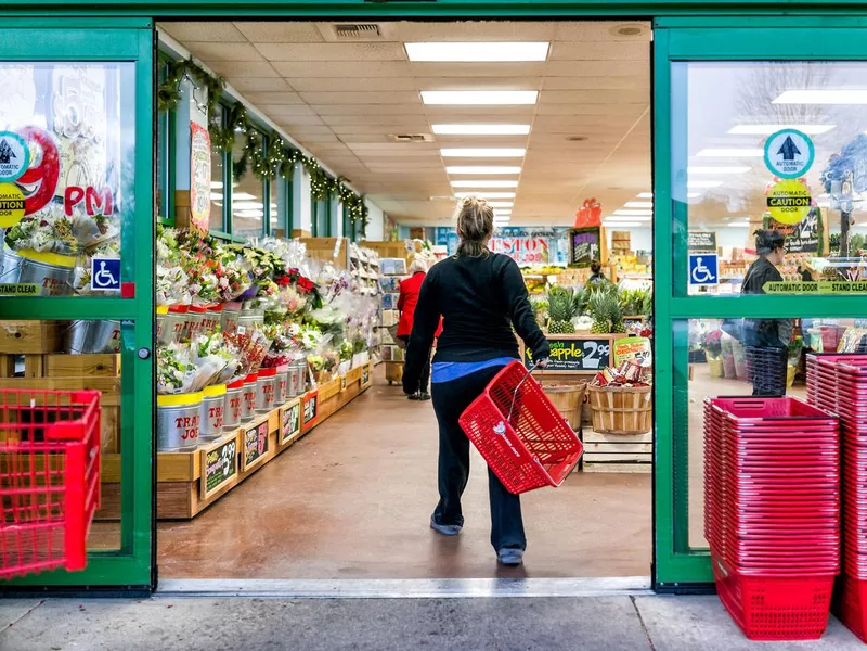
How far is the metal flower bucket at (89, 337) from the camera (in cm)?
432.0
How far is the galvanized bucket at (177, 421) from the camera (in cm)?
458.2
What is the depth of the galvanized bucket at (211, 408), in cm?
491.0
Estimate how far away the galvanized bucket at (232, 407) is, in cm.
532.0
